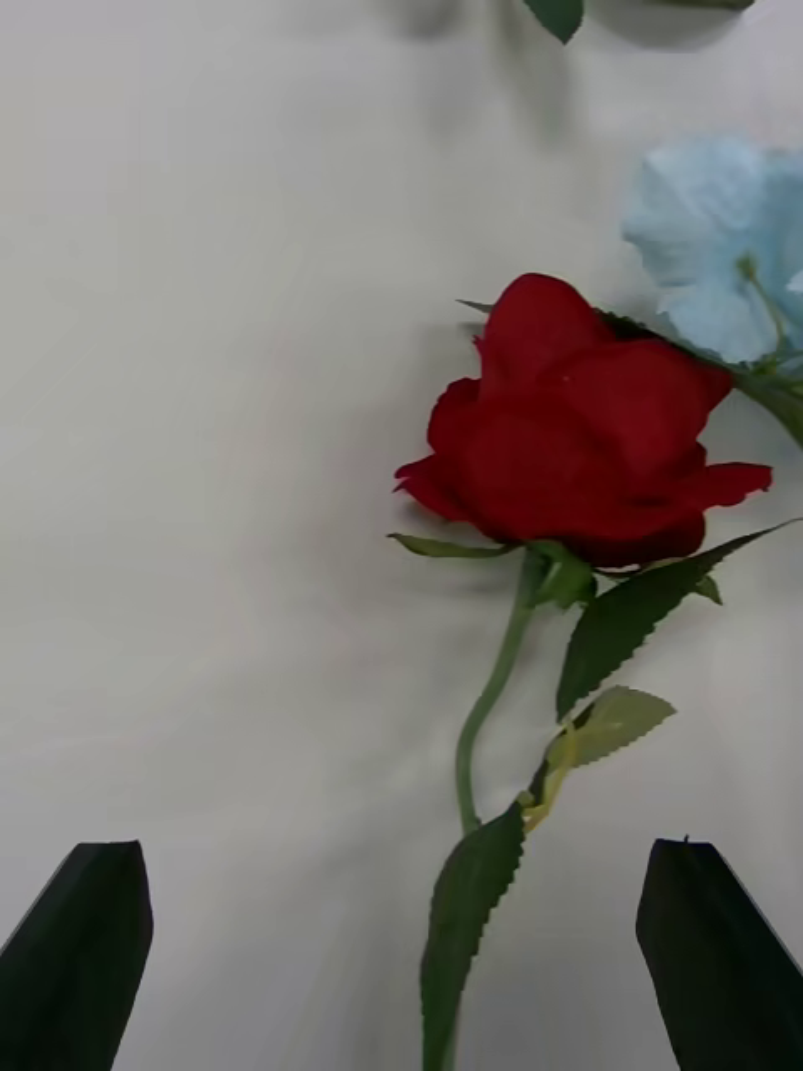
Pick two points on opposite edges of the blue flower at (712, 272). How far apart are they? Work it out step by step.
Actual size: about 5.3 cm
Endpoints: (712, 139), (712, 355)
Apparent size = 355 - 139 = 216 px
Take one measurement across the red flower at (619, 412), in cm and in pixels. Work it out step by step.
Actual size: about 5.5 cm
Endpoints: (549, 539), (660, 339)
Apparent size = sqrt((660 - 549)^2 + (539 - 339)^2) = 229 px
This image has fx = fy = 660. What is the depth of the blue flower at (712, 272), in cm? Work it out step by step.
Distance = focal length * actual size / apparent size = 660 * 5.3 / 216 = 16.2 cm
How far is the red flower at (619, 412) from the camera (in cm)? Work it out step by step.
Distance = focal length * actual size / apparent size = 660 * 5.5 / 229 = 15.9 cm
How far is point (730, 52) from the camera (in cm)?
24.8
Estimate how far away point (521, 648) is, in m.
0.208
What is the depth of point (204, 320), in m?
0.198
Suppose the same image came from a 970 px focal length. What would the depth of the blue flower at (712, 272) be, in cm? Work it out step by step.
Distance = focal length * actual size / apparent size = 970 * 5.3 / 216 = 23.8 cm
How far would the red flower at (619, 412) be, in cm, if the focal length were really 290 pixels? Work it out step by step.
Distance = focal length * actual size / apparent size = 290 * 5.5 / 229 = 7.0 cm
